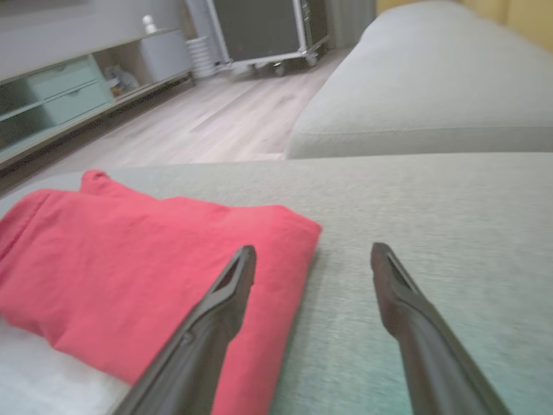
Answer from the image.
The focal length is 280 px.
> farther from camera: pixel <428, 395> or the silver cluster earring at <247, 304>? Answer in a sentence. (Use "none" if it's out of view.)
none
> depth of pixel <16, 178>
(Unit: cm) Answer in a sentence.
The camera is 178.0 cm from pixel <16, 178>.
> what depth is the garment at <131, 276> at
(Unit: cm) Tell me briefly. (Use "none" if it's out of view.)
Approximately 15.6 cm.
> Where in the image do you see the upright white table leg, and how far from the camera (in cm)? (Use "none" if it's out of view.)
none
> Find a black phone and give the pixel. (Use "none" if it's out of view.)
none
